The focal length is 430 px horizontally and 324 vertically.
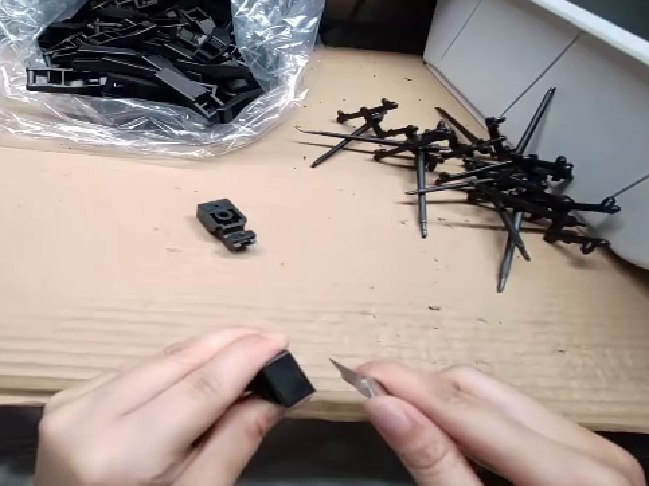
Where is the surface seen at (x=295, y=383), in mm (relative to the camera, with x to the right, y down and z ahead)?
(-11, 59, 149)

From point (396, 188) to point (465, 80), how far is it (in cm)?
19.5

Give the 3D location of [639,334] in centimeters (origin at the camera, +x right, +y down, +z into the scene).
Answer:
(14.9, 5.7, 28.0)

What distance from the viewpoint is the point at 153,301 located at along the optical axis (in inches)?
7.48

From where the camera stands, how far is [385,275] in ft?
0.815

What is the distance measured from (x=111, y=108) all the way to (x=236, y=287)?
165 millimetres

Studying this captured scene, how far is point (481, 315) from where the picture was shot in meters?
0.251

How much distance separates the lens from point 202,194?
0.807 ft

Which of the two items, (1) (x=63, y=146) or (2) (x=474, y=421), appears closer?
(2) (x=474, y=421)

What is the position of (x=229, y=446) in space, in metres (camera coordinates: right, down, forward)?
(-0.031, 0.084, 0.142)

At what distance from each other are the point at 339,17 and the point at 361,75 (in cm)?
17.0

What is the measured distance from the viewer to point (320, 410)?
191mm

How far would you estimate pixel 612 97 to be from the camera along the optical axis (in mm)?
303

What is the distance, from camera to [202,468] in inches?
5.29

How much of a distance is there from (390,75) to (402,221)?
0.797 feet

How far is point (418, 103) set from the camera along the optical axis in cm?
39.9

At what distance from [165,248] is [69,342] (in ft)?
0.246

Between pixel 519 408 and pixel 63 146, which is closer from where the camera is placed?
pixel 519 408

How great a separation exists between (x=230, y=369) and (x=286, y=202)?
0.152 metres

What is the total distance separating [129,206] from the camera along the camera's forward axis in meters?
0.222
